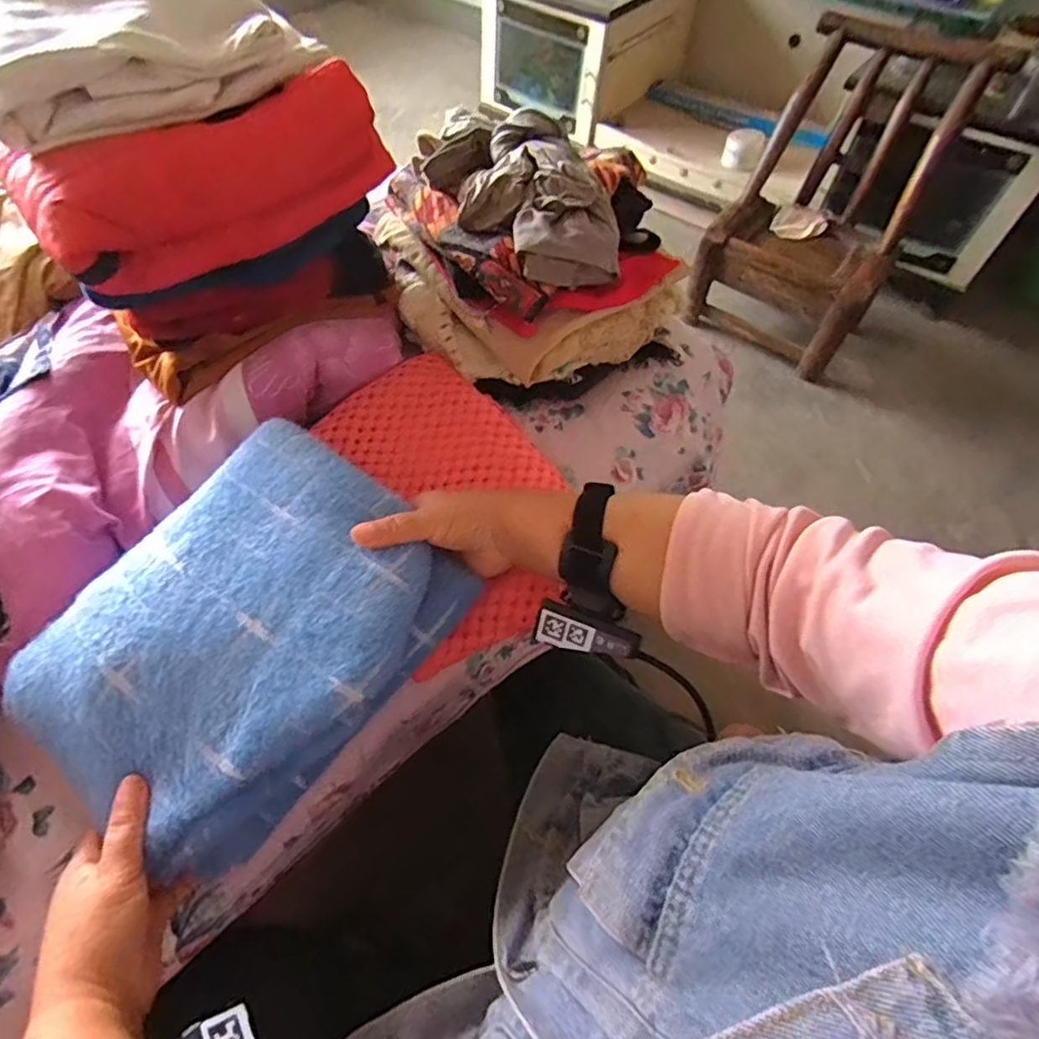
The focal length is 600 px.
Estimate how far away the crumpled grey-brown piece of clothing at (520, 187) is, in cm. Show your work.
Edges: (442, 132), (619, 263)
True size ≈ 19.7 cm
Size in the image = √((619 − 442)² + (263 − 132)²) = 220 px
Distance = focal length × true size / size in the image = 600 × 19.7 / 220 = 53.7 cm
